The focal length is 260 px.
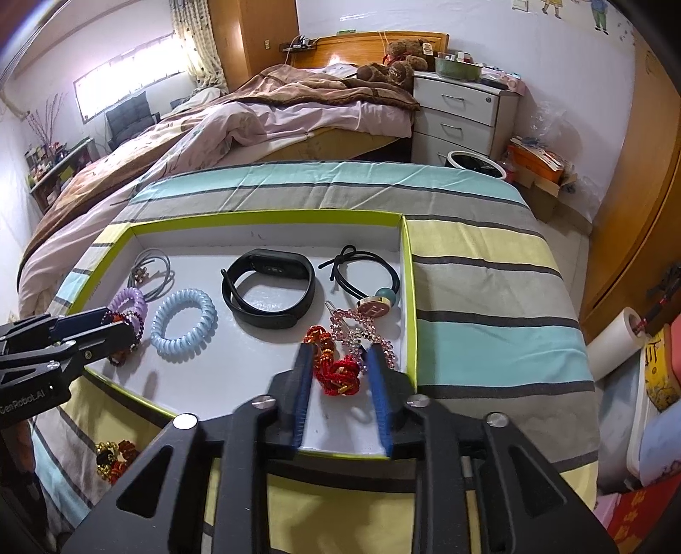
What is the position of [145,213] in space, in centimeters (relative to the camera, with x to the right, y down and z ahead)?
(-27.6, -10.4, 29.0)

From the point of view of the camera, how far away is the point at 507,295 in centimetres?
16.1

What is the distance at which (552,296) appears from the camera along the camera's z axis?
0.506 ft

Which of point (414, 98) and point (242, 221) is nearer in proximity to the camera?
point (242, 221)

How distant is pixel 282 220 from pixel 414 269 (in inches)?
4.16

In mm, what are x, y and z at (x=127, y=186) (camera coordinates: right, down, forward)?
(-555, -261, 485)

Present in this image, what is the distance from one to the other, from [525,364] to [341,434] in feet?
0.384

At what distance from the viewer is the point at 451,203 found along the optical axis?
0.765 feet

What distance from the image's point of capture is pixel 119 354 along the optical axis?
136mm

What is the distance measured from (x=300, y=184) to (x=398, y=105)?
0.968m

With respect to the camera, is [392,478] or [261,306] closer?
[392,478]

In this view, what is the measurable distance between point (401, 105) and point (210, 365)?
3.877ft

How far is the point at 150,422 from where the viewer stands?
12.0cm

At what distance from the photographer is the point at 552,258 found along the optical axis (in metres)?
0.181

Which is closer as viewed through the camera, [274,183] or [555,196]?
[274,183]

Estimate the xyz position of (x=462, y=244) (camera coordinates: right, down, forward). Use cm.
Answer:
(10.2, -3.4, 19.6)

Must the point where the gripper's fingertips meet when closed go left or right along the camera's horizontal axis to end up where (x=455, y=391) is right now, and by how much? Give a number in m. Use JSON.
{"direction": "right", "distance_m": 0.062}

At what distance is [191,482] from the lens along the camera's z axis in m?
0.046

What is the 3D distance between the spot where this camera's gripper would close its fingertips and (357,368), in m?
0.010

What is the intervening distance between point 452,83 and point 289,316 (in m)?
1.125

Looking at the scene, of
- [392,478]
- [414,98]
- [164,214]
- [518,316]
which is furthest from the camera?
[414,98]

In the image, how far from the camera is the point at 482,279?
17.2 cm

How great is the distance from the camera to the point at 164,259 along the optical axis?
0.212 meters

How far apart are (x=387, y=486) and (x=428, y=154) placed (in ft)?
4.198

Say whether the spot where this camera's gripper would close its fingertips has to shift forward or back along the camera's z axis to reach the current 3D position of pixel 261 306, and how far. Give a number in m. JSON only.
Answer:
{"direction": "forward", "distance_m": 0.042}

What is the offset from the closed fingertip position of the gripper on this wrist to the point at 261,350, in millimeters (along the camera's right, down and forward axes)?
(-47, 2, 20)

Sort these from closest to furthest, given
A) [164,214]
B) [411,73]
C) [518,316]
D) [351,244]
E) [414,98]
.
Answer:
[518,316]
[351,244]
[164,214]
[411,73]
[414,98]
